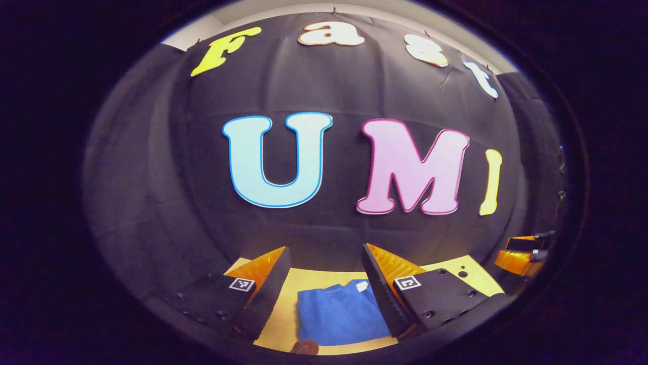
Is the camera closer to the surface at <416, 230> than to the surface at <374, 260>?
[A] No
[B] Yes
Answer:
A
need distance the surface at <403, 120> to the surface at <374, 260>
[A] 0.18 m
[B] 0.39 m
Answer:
B
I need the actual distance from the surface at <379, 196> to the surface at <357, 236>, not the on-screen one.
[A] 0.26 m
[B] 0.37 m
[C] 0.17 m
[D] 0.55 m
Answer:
C
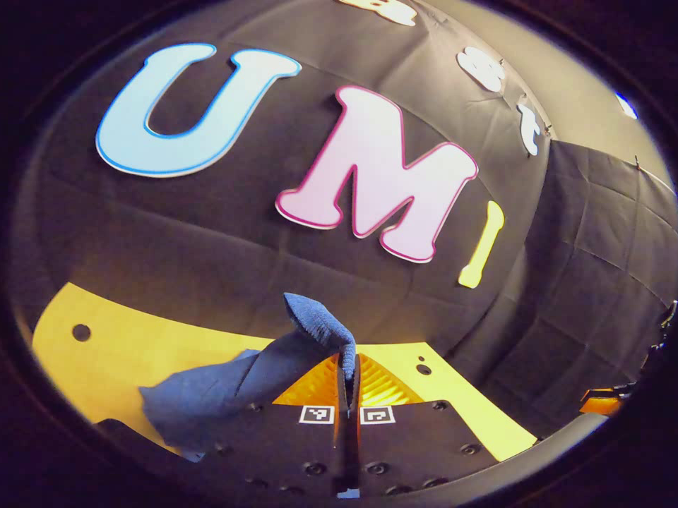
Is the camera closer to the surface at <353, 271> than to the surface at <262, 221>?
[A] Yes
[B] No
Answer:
B
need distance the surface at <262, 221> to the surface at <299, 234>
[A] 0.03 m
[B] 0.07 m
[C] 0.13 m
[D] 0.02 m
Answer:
B
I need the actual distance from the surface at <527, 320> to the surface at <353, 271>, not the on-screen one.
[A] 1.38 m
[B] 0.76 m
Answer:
B
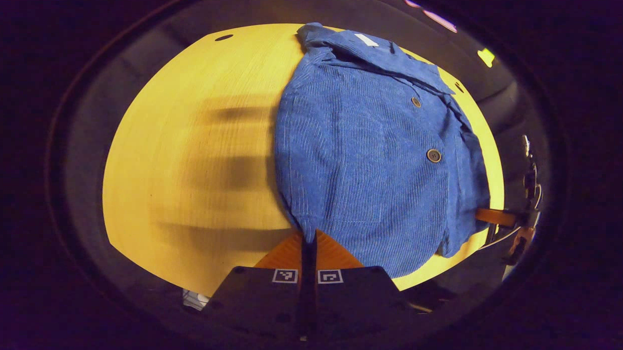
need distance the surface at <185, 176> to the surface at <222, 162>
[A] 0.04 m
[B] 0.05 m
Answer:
B
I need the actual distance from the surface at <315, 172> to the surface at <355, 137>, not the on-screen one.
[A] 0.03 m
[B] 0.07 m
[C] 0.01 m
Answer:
B
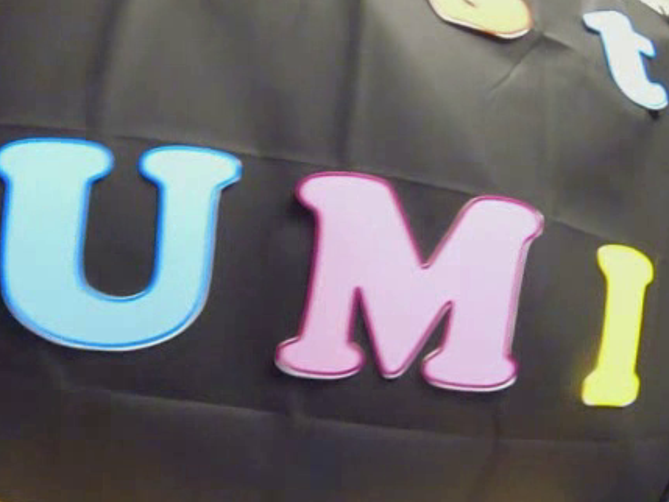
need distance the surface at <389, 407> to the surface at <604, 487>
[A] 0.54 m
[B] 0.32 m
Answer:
A
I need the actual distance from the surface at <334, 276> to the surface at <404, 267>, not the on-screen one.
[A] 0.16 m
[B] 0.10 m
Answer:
B
